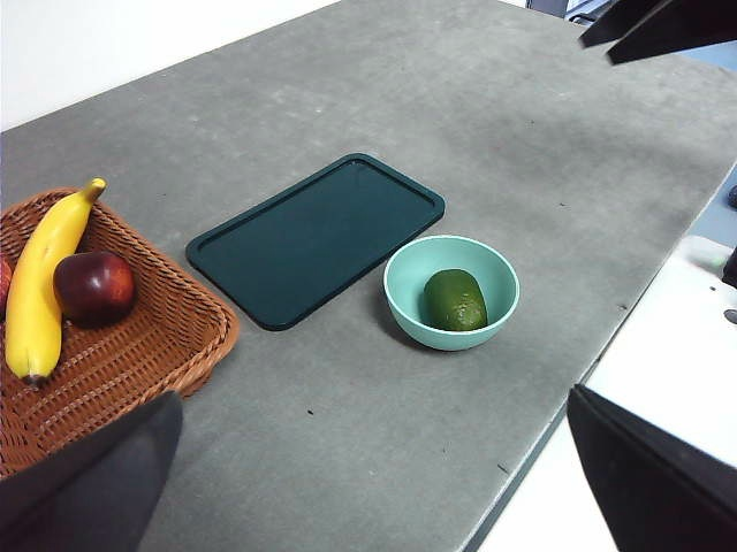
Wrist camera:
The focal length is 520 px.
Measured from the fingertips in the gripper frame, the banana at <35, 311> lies 289 millimetres left, 112 millimetres down and 299 millimetres forward.
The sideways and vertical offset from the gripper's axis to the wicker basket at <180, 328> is 176 millimetres left and 135 millimetres down.
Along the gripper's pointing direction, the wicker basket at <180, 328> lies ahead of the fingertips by 314 millimetres.
